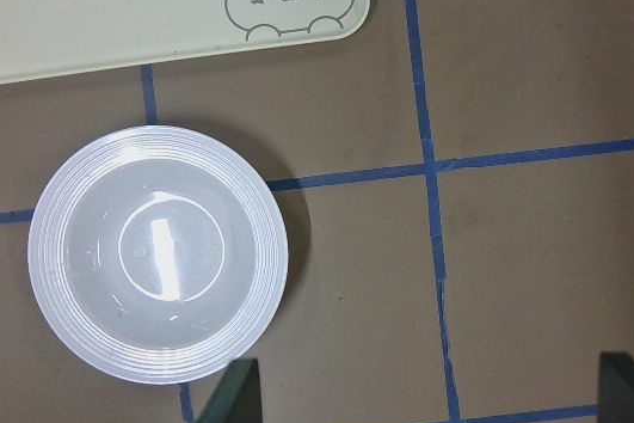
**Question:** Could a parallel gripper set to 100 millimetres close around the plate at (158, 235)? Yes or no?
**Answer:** no

